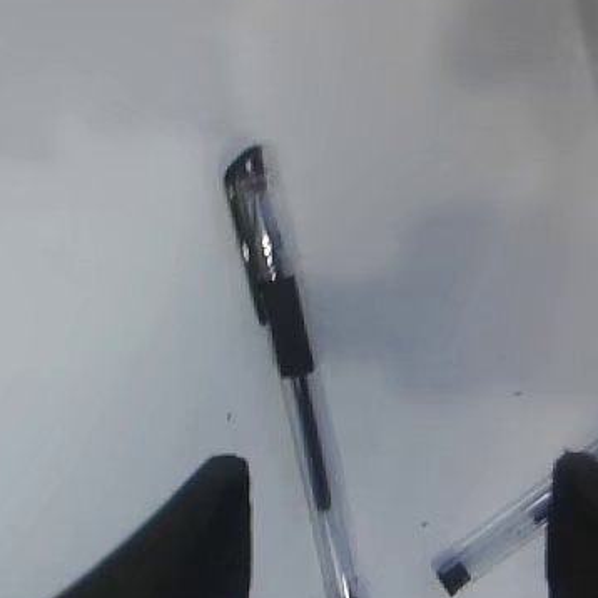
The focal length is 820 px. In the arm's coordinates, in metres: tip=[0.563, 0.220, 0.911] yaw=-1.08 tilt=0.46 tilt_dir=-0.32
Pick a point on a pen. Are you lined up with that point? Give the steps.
Pen: pixel (273, 283)
Where the gripper would land: (246, 378)
Error right in the picture ≈ 0.007 m
Error up in the picture ≈ 0.028 m
Picture right, in the arm's axes = (cos(yaw), sin(yaw)) = (cos(-1.08), sin(-1.08)) = (0.471, -0.882)
Picture up, in the arm's axes = (-sin(yaw), cos(yaw)) = (0.882, 0.471)
Move = error right · picture right + error up · picture up = 0.007 · (0.471, -0.882) + 0.028 · (0.882, 0.471) = (0.028, 0.007) m
Goal = tip + move = (0.563, 0.220) + (0.028, 0.007) = (0.591, 0.227) m
Distance to move = √(0.028² + 0.007²) = 0.029 m
Lined up (within 0.02 m)? 0.029 ≥ 0.02, so no
